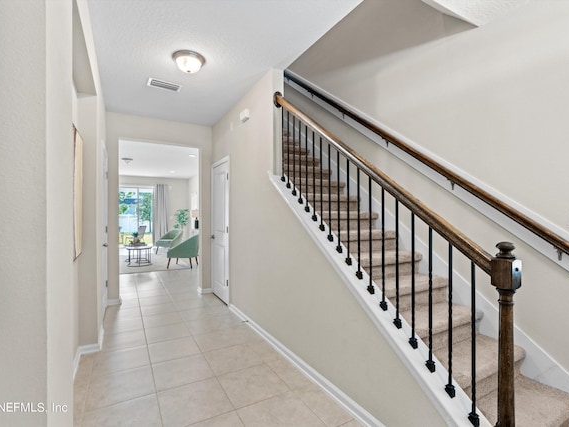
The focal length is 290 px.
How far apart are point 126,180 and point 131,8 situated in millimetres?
9647

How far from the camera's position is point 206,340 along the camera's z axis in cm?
293

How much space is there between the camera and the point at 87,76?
2320mm

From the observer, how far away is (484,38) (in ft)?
7.33

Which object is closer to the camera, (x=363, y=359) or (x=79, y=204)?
(x=363, y=359)

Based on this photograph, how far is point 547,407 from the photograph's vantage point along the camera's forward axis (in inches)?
65.6

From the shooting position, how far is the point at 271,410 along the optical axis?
6.33ft

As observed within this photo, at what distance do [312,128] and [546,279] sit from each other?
190 centimetres

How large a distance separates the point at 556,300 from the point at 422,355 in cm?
101

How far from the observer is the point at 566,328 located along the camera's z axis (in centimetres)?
184

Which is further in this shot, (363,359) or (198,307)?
(198,307)

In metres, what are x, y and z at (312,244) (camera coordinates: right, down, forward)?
(0.22, 0.24, 2.32)

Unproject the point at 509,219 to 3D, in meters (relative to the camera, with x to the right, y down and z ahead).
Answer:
(1.56, 0.04, 2.09)

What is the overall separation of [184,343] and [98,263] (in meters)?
1.14

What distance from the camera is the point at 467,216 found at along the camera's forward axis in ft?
7.64

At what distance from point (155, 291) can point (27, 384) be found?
4172 mm

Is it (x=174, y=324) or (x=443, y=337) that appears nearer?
(x=443, y=337)

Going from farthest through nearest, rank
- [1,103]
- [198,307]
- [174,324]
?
[198,307] > [174,324] > [1,103]

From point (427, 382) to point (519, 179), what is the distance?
1.50 meters

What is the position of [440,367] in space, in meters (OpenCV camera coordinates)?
(0.83, 0.82, 1.60)

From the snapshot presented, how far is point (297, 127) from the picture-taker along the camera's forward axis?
430cm

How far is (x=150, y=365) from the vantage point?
8.00 ft

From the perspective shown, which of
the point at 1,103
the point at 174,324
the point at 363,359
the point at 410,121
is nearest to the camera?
the point at 1,103
